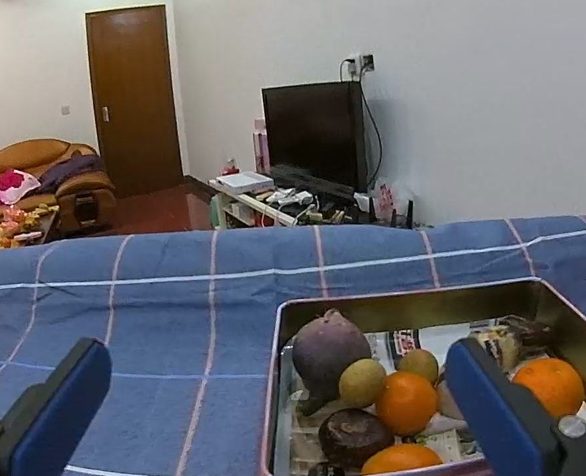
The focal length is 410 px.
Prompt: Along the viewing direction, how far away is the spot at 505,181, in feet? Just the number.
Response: 3.7

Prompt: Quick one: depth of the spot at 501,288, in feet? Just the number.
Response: 0.9

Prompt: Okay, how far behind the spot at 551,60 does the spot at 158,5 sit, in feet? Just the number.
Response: 9.3

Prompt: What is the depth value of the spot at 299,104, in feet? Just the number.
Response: 5.9

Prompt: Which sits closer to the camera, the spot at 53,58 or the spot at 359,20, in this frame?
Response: spot at 359,20

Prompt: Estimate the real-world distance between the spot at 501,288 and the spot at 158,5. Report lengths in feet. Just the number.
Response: 15.1

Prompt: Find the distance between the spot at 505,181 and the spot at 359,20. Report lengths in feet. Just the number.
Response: 3.0

